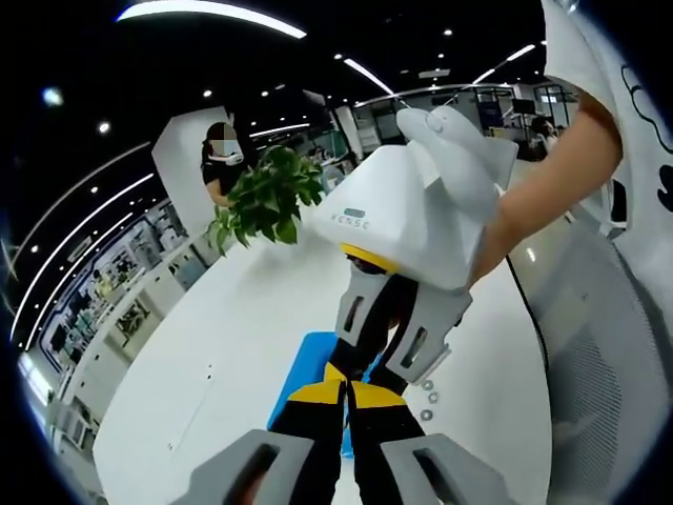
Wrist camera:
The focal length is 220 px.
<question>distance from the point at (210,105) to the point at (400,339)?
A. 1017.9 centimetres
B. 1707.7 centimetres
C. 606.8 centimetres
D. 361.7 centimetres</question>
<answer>D</answer>
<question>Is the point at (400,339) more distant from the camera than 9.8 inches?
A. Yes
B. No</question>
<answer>B</answer>
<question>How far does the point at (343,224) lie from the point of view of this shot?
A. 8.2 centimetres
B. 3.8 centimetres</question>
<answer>A</answer>
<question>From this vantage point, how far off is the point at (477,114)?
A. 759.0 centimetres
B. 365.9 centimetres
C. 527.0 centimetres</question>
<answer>B</answer>
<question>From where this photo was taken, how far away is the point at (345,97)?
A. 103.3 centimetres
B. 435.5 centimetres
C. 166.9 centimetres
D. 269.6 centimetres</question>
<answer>B</answer>
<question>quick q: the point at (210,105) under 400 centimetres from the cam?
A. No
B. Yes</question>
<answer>B</answer>
